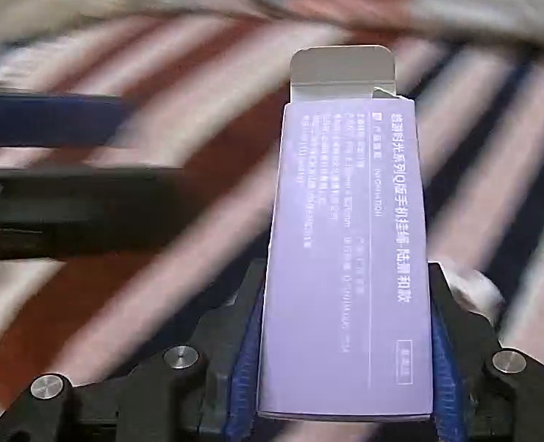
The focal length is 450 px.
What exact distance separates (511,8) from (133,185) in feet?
1.325

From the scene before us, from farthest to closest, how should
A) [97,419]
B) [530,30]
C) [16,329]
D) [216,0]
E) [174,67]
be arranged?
[216,0] > [174,67] > [530,30] > [16,329] > [97,419]

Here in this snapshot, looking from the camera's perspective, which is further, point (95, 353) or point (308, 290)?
point (95, 353)

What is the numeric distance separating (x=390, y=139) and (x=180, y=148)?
11.35 inches

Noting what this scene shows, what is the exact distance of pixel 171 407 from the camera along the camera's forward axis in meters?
0.071

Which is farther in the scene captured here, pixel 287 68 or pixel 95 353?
pixel 287 68

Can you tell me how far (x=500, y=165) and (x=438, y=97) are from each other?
0.304ft

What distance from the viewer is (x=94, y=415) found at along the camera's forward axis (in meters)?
0.072

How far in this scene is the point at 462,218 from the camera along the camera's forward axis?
27.0 cm

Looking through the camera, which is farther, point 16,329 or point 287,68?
point 287,68

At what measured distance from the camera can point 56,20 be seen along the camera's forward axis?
23.89 inches

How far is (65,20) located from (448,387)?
28.42 inches

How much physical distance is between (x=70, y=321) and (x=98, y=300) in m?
0.025

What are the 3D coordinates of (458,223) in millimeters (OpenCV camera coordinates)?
(116, 4, 268)

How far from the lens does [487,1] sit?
35.5 cm

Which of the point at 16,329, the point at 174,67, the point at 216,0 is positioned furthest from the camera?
the point at 216,0

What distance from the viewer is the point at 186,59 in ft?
1.538

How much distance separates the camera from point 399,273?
0.300 feet

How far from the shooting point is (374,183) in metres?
0.101

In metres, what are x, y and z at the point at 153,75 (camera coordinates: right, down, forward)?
(-0.132, -0.152, 0.460)

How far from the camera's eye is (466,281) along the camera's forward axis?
238 millimetres

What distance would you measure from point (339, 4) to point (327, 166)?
1.364 feet

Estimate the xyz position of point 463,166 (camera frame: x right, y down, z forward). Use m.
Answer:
(0.134, -0.036, 0.296)
